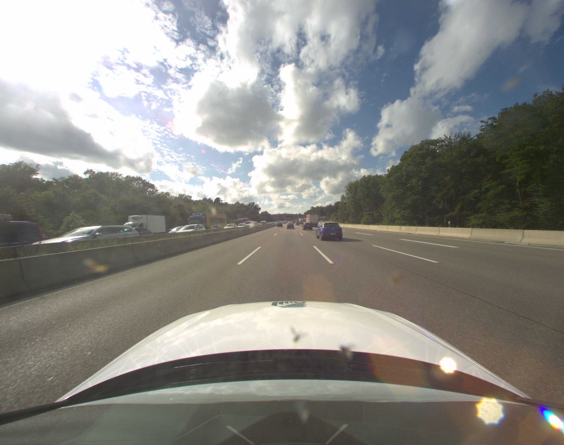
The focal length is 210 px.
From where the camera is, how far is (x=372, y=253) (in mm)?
9993

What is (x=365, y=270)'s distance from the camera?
255 inches

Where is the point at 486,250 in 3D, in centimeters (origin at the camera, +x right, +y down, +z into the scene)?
(964, 138, 1013)

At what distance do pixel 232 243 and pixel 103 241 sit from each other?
864 centimetres

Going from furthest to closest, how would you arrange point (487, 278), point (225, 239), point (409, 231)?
point (409, 231) → point (225, 239) → point (487, 278)

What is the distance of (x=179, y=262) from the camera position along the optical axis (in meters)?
8.59

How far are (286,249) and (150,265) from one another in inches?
262

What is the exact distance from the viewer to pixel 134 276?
640cm

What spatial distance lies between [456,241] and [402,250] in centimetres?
732

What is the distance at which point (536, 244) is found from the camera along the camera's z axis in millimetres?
11576

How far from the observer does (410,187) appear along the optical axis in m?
52.1

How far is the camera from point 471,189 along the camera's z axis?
48821 mm

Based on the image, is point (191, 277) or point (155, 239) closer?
point (191, 277)

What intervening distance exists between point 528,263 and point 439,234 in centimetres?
1423

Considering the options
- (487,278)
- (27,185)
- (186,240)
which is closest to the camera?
(487,278)

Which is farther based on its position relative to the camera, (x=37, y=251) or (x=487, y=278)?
(x=37, y=251)

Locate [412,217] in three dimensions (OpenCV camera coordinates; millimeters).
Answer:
(39200, -1085, 65531)

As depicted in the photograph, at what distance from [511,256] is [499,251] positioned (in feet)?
4.85

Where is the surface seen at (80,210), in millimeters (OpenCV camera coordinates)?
(-47820, -2515, 49078)

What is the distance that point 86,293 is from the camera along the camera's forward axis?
480cm

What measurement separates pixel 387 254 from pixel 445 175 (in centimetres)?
4851

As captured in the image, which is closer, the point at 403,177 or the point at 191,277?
the point at 191,277

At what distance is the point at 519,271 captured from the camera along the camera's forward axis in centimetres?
602
